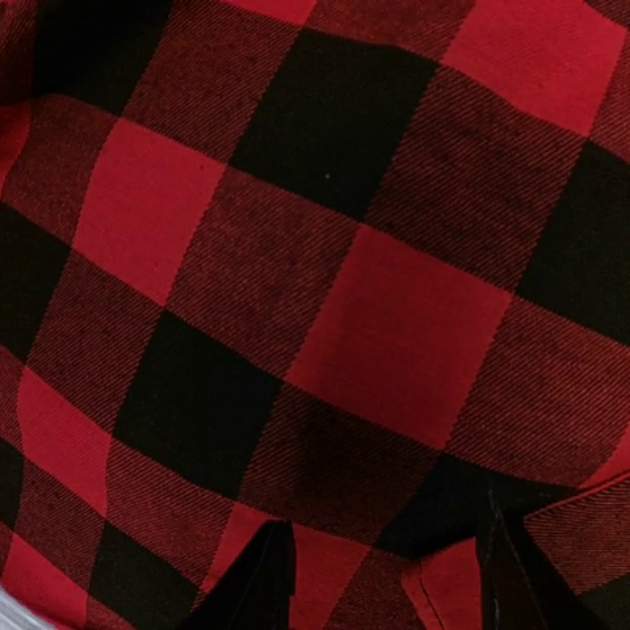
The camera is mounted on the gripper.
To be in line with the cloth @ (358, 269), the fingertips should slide 0.3 cm to the left.
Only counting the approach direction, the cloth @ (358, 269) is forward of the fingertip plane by 3.3 cm.
